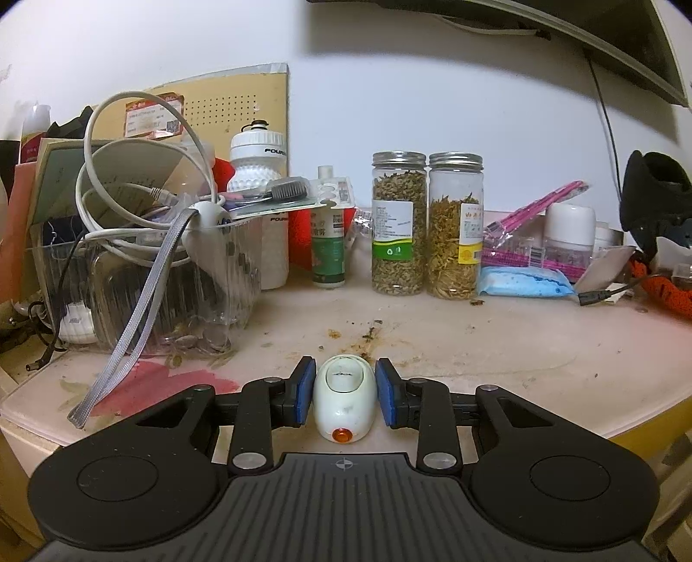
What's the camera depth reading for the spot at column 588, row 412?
The camera is 124 mm from the spot at column 588, row 412.
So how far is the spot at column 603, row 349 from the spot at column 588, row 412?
~97 mm
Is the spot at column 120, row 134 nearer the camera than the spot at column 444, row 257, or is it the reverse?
The spot at column 444, row 257.
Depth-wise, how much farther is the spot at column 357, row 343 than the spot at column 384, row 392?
My estimate is 107 mm.
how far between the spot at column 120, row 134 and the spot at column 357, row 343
Best guess: 493 mm.
